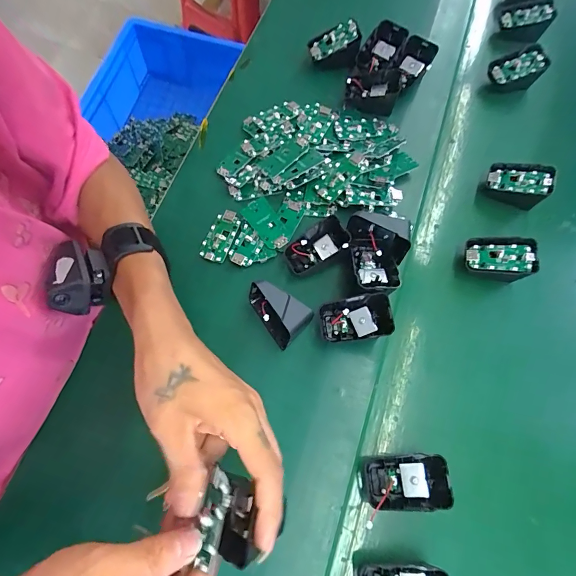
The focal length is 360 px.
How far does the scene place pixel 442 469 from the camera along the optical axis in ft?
1.01

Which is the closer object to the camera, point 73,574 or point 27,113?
point 73,574

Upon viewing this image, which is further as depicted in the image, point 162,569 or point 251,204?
point 251,204

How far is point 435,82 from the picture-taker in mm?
520

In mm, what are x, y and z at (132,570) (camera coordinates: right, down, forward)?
(-92, 166, 201)

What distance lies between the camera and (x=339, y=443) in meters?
0.34

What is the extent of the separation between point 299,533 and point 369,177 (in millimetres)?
377

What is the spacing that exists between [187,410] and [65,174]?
0.20m

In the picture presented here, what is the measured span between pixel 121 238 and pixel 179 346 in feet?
0.37

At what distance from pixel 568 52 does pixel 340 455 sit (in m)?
0.64

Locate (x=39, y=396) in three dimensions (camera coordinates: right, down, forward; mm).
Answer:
(-220, 96, 312)

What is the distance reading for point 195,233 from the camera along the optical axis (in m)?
0.42

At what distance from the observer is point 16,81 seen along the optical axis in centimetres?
23.3

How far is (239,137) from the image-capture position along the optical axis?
476 mm

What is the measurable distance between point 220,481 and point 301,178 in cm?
33.4

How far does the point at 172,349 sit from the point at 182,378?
21 millimetres

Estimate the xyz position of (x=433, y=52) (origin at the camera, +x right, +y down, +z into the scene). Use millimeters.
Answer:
(189, -306, 502)

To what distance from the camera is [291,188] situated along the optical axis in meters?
0.44

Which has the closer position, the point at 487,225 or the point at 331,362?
the point at 331,362

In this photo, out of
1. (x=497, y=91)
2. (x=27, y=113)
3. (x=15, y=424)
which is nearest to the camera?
(x=27, y=113)

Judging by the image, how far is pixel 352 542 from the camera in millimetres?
313

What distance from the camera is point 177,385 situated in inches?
8.80

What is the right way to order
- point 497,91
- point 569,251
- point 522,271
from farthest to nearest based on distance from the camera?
1. point 497,91
2. point 569,251
3. point 522,271
